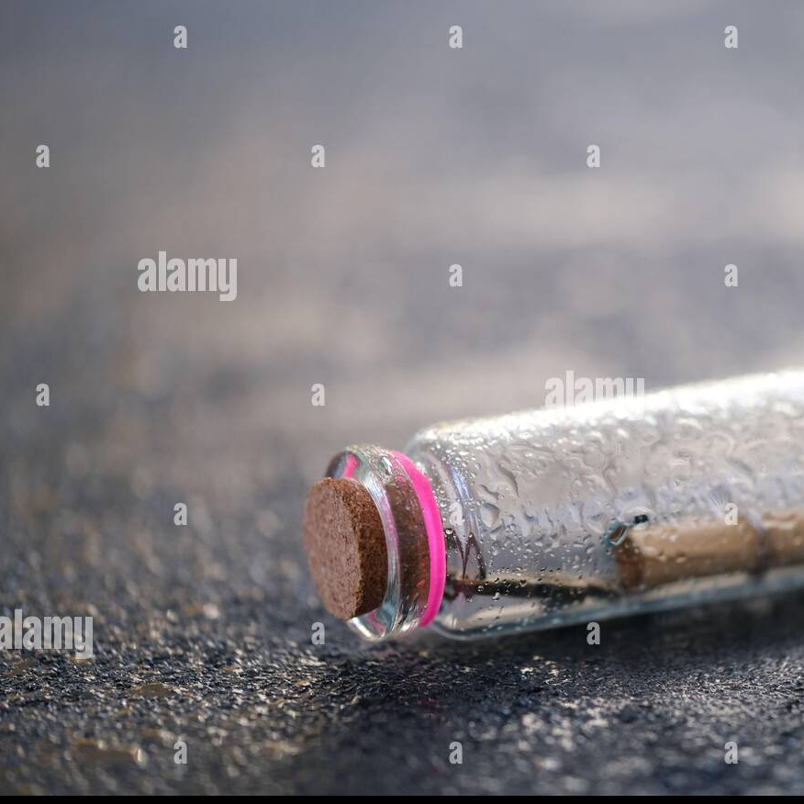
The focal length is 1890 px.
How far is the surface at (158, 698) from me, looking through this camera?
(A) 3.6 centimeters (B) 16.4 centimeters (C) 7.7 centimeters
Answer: B
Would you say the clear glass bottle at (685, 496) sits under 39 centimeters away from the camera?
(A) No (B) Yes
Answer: B
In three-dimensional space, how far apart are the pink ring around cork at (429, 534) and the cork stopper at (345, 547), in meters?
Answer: 0.007 meters.
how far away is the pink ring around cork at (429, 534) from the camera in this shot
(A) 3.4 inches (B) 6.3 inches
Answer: B
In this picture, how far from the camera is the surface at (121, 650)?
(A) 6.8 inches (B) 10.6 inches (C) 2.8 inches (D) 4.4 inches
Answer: A
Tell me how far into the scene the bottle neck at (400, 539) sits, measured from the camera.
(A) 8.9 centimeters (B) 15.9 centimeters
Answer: B
